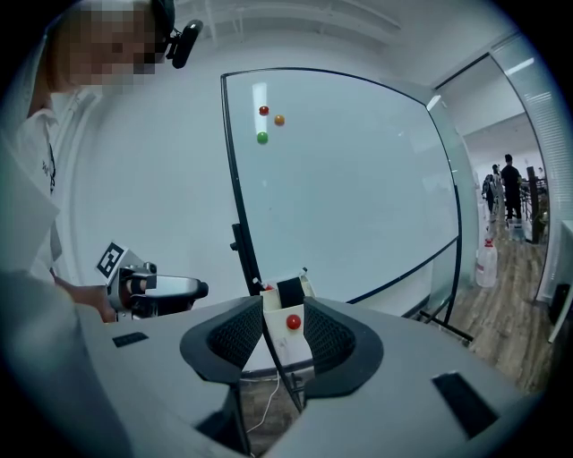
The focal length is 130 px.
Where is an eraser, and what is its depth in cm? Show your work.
Location: (290, 292)
Edge pixels: (288, 279), (294, 305)
Size in pixels = sqrt((294 - 288)**2 + (305 - 279)**2) = 27 px
Real size ~ 5.7 cm
Depth = focal length * real size / size in pixels = 130 * 5.7 / 27 = 27.4 cm
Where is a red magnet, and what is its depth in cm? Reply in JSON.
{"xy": [294, 322], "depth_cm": 24.1}
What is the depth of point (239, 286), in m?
0.352
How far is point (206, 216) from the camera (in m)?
0.335
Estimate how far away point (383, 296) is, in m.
0.713
